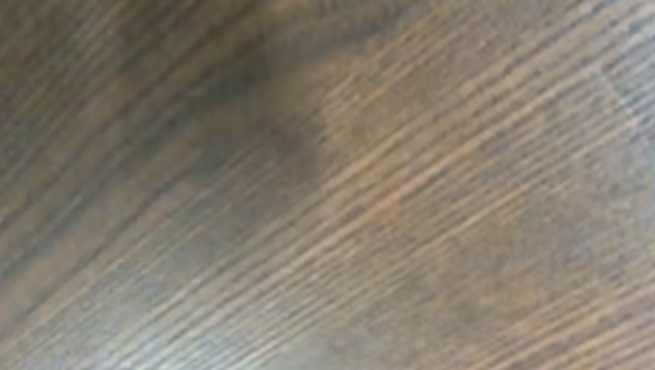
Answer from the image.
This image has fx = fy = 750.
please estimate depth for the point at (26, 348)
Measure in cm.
That's 18.0 cm.

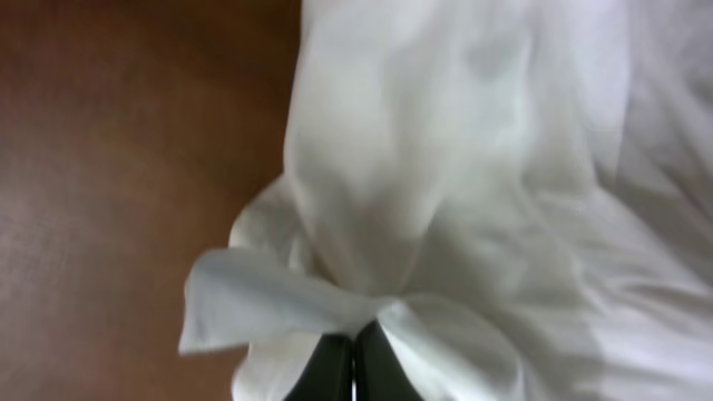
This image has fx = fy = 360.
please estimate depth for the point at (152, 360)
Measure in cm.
That's 19.4 cm.

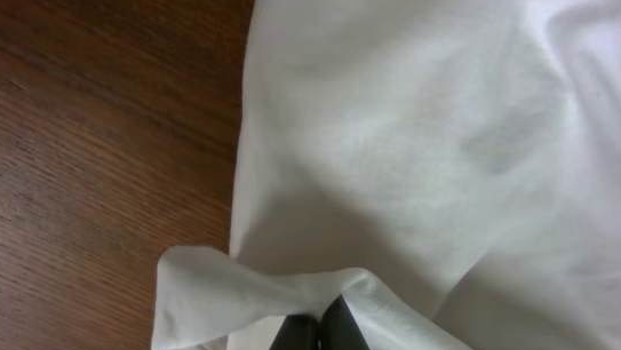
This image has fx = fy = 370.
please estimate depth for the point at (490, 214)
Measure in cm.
That's 14.9 cm.

